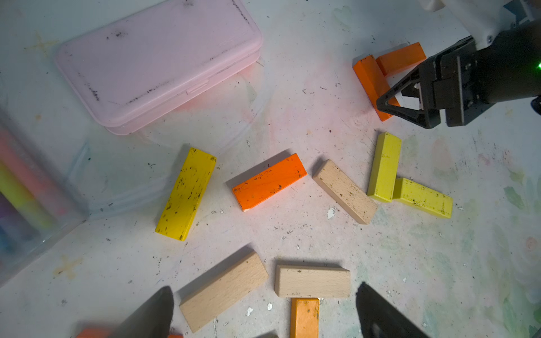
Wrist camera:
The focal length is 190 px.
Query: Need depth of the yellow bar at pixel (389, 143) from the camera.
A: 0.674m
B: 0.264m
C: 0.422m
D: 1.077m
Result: B
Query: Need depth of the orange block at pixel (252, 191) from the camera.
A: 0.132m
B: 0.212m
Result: B
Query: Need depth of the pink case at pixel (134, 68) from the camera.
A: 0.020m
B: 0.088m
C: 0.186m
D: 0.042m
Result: C
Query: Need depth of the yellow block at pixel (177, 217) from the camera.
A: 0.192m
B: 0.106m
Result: A
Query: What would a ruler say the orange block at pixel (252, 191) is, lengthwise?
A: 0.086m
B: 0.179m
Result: A
